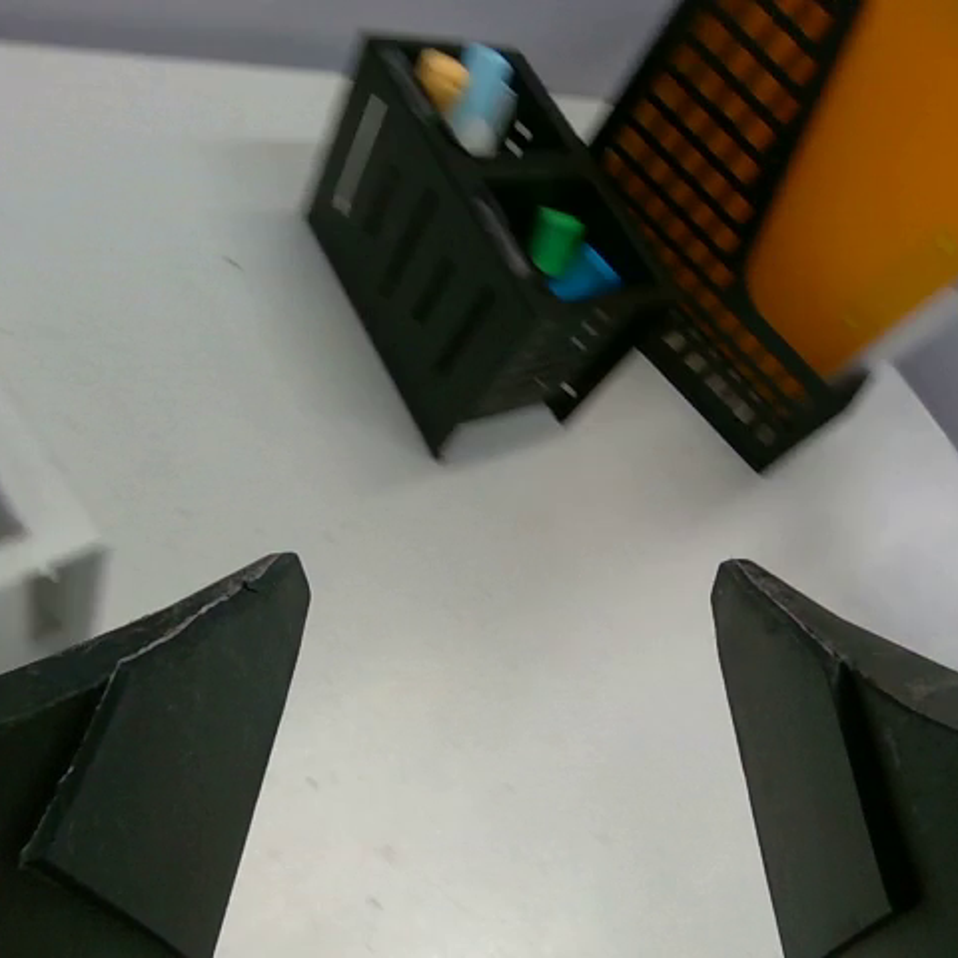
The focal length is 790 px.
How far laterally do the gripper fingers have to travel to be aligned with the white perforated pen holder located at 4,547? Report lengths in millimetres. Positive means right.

-135

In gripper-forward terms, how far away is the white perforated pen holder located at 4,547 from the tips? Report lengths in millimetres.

35

